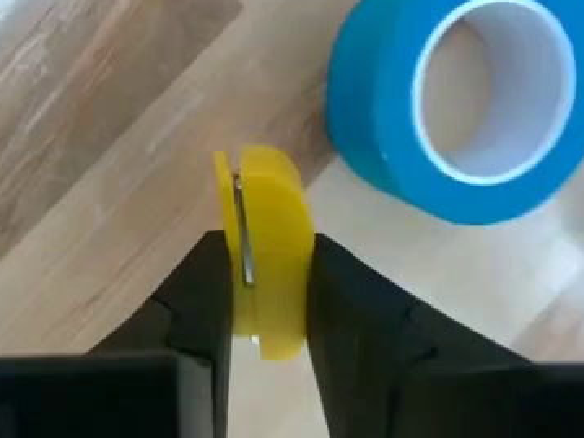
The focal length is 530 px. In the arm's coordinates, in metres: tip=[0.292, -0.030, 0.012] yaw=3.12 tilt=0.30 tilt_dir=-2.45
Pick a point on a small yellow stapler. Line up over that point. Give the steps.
Small yellow stapler: pixel (262, 243)
Going straight down, the gripper lands at: (275, 255)
Error right in the picture ≈ -0.006 m
Error up in the picture ≈ 0.006 m
Picture right, in the arm's axes = (cos(yaw), sin(yaw)) = (cos(3.12), sin(3.12)) = (-1.000, 0.022)
Picture up, in the arm's axes = (-sin(yaw), cos(yaw)) = (-0.022, -1.000)
Move = error right × picture right + error up × picture up = -0.006 × (-1.000, 0.022) + 0.006 × (-0.022, -1.000) = (0.006, -0.006) m
New position = tip + move = (0.292, -0.030) + (0.006, -0.006) = (0.298, -0.036) m
Length of the move = √(0.006² + (-0.006)²) = 0.008 m
Already lined up (within 0.02 m)? 0.008 < 0.02, so yes
